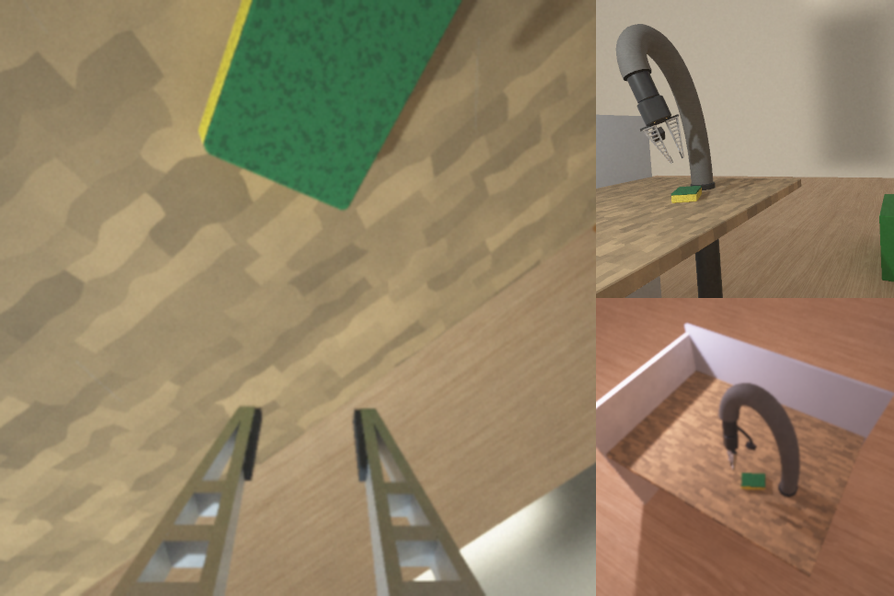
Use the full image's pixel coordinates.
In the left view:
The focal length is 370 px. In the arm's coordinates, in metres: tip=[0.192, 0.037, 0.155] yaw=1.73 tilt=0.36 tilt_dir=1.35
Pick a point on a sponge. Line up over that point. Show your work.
Sponge: pixel (319, 87)
Where the gripper would land: (238, 228)
Error right in the picture ≈ 0.034 m
Error up in the picture ≈ 0.073 m
Picture right, in the arm's axes = (cos(yaw), sin(yaw)) = (cos(1.73), sin(1.73)) = (-0.159, 0.987)
Picture up, in the arm's axes = (-sin(yaw), cos(yaw)) = (-0.987, -0.159)
Move = error right * picture right + error up * picture up = 0.034 * (-0.159, 0.987) + 0.073 * (-0.987, -0.159) = (-0.077, 0.022) m
Goal = tip + move = (0.192, 0.037) + (-0.077, 0.022) = (0.115, 0.059) m
Distance to move = sqrt((-0.077)^2 + 0.022^2) = 0.080 m
Lined up before the move (within 0.02 m)? 0.080 >= 0.02, so no
